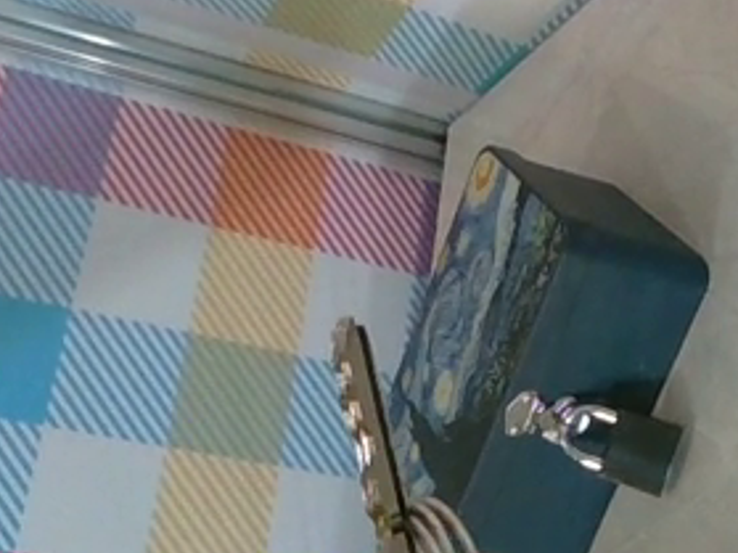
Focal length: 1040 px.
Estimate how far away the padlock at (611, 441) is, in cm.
44.2
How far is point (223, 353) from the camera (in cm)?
80.0
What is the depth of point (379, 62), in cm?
80.9
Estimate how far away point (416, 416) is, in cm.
53.5
